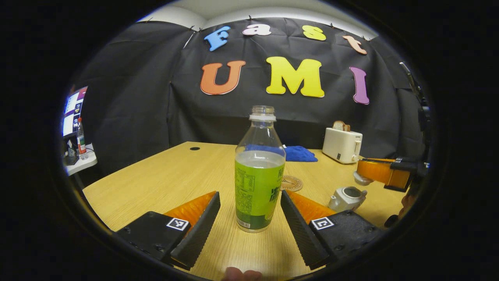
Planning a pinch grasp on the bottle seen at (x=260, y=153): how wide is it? About 4.7 cm across.
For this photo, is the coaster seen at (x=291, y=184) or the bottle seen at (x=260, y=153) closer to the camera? The bottle is nearer.
